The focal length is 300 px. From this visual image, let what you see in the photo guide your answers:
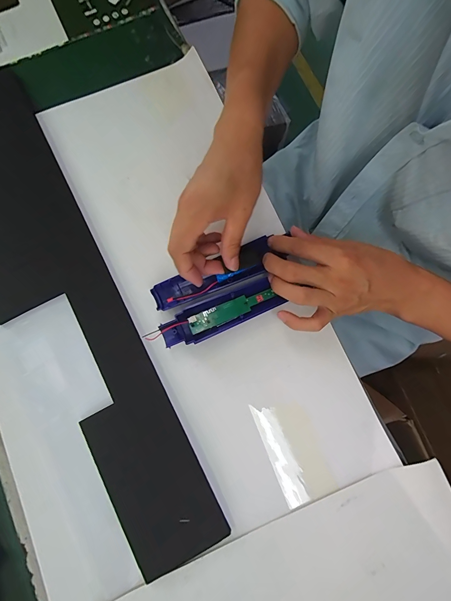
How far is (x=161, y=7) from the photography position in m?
0.417

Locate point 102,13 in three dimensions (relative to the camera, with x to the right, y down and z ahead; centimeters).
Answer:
(-17.0, -39.5, 41.5)

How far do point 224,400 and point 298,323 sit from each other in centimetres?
13.0

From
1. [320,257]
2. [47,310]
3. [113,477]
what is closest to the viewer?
[320,257]

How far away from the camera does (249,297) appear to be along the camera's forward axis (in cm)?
33.4

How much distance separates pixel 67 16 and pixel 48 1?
3.8 centimetres

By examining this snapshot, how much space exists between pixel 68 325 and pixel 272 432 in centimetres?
25.6

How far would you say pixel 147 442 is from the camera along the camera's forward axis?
19.93 inches

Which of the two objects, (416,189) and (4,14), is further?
(4,14)

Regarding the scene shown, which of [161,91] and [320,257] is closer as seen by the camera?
[320,257]

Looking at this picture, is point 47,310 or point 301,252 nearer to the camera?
point 301,252

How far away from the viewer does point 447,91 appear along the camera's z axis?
222 millimetres

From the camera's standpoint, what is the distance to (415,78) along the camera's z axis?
244mm

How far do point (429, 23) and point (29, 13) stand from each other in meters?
0.502

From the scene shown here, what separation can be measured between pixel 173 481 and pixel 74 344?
0.291m

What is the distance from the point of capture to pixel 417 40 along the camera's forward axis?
226 mm

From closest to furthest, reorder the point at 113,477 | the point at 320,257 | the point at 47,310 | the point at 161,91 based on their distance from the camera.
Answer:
1. the point at 320,257
2. the point at 47,310
3. the point at 161,91
4. the point at 113,477

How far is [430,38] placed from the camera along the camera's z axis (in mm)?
221

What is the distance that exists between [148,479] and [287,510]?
0.265 m

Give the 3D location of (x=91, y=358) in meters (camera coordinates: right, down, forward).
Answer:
(-0.156, 0.067, 0.352)

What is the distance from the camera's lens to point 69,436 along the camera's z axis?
1.081 ft

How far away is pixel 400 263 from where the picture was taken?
29.5 cm

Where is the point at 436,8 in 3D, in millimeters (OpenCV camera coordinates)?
(145, -200, 207)
